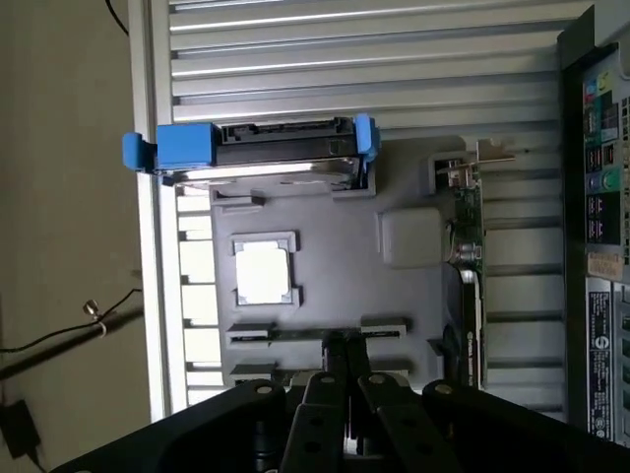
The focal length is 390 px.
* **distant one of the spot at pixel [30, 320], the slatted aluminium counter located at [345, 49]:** spot at pixel [30, 320]
